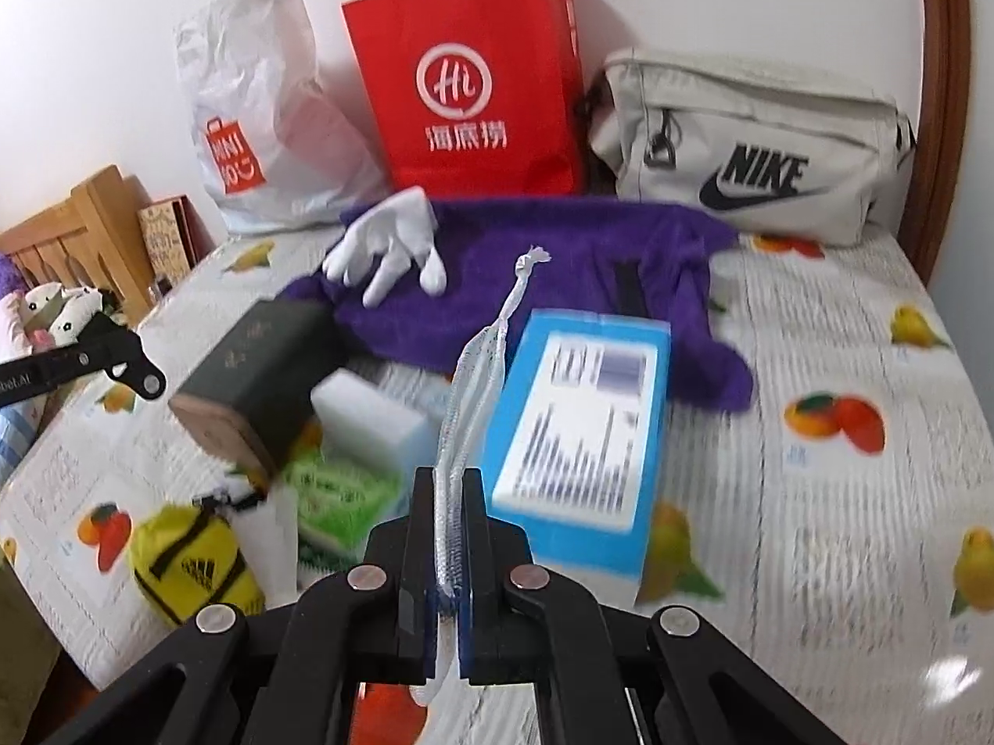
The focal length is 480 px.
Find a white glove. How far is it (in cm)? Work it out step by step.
Position in the image: (396, 231)
Edges: (324, 261), (433, 239)
Apparent size = √((433 − 324)² + (261 − 239)²) = 111 px
Actual size ≈ 10.3 cm
Depth = focal length × actual size / apparent size = 480 × 10.3 / 111 = 44.5 cm
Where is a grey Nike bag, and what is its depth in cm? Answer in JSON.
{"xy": [769, 146], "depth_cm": 35.5}
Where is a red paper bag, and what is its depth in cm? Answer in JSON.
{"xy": [469, 65], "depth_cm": 43.4}
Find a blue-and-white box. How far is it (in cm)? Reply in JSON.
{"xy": [574, 439], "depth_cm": 22.2}
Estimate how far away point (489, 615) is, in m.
0.069
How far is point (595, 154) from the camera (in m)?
0.477
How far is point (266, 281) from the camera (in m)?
0.527
